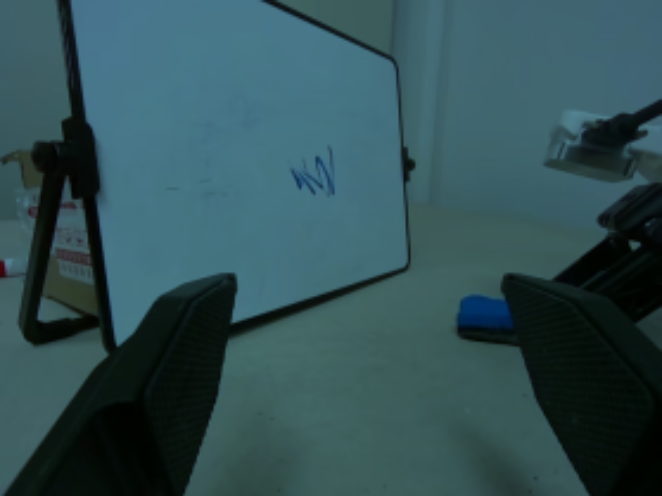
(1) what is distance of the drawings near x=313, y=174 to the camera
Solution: Approximately 293 mm.
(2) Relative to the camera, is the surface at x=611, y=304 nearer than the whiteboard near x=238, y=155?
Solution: Yes.
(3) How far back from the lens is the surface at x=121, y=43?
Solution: Approximately 192 mm.
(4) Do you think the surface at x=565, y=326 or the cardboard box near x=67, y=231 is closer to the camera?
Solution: The surface at x=565, y=326.
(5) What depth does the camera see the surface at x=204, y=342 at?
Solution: Approximately 78 mm.
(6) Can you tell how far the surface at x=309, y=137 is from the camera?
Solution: Approximately 291 mm.
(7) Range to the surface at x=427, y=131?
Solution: Approximately 1000 mm.
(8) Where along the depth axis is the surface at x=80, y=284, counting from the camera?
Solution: Approximately 259 mm.
